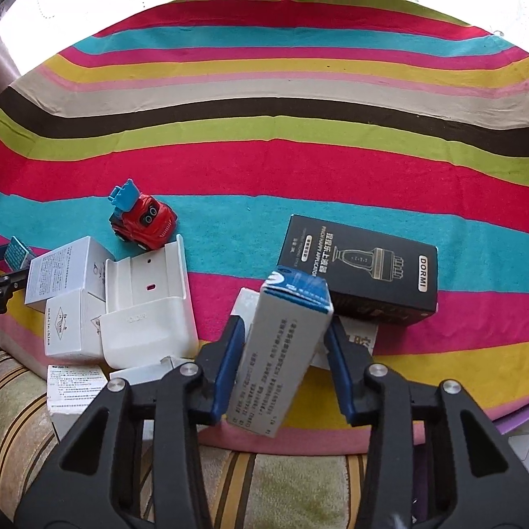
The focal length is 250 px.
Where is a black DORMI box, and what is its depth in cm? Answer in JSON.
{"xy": [363, 272], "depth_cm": 11.7}
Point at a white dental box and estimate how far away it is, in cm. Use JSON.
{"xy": [357, 333], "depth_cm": 12.7}
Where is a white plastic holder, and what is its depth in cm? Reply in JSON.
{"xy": [147, 305], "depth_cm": 12.9}
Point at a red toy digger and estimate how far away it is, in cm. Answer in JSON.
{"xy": [143, 222], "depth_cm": 15.2}
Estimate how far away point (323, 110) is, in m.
0.24
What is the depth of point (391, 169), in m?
0.20
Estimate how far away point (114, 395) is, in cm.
5.8
